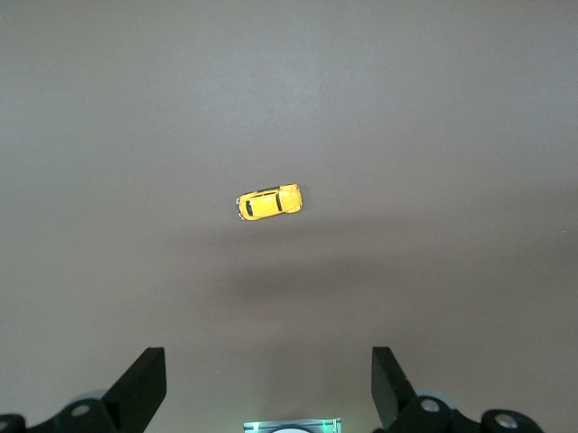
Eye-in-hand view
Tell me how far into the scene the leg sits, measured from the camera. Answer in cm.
I'd need a view that shows the leg, and this one doesn't.
